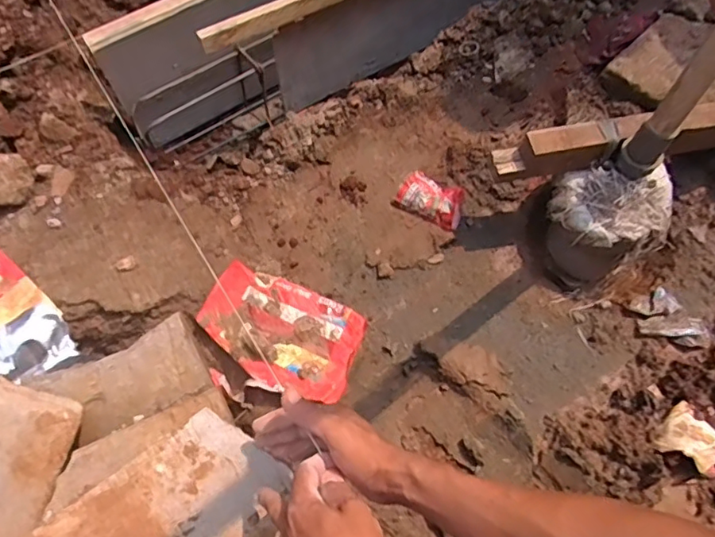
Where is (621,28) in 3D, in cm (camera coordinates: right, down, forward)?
(41.5, -37.7, 88.0)

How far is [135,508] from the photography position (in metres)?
0.563

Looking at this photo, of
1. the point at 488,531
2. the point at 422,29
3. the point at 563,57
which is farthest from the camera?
the point at 422,29

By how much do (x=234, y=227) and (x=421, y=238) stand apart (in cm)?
27.4

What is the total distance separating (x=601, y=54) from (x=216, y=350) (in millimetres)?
740

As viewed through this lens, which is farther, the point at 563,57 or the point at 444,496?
the point at 563,57

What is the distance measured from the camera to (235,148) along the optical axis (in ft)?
3.310

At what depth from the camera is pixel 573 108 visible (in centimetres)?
86.9

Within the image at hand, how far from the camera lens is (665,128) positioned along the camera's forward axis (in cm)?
63.9

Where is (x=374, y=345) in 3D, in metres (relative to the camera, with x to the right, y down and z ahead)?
(0.023, 0.104, 0.752)

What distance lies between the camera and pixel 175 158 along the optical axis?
1002 mm

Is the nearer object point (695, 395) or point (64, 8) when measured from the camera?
point (695, 395)

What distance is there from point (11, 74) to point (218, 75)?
30.9 centimetres

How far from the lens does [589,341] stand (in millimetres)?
732

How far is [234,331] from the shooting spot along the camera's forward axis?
2.518 ft

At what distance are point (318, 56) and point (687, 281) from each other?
26.46 inches

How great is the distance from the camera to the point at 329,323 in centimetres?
75.9

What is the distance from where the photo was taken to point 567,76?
888 millimetres

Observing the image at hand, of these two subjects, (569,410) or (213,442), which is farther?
(569,410)

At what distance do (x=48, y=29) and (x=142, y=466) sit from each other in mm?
689

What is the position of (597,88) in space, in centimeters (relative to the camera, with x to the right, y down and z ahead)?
(36.7, -27.5, 85.7)

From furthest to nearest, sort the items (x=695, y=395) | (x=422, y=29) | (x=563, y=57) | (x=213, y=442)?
1. (x=422, y=29)
2. (x=563, y=57)
3. (x=695, y=395)
4. (x=213, y=442)

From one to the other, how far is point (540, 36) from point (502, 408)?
1.993ft
